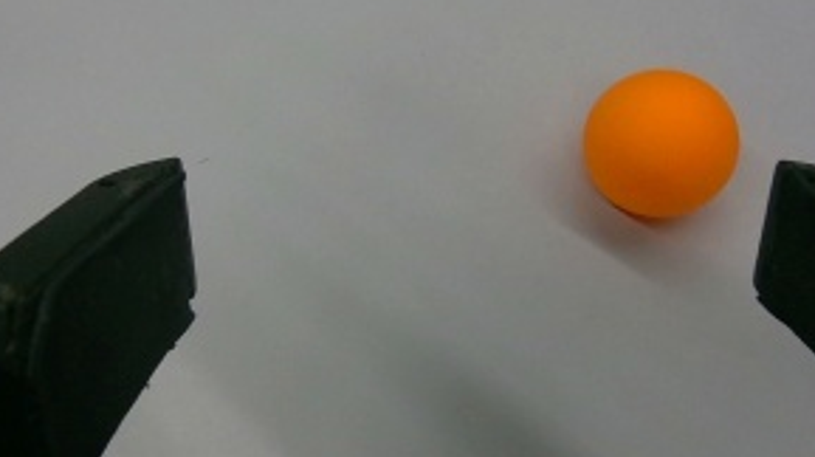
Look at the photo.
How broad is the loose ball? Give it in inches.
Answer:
1.5 in
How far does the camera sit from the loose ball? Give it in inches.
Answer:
5.9 in
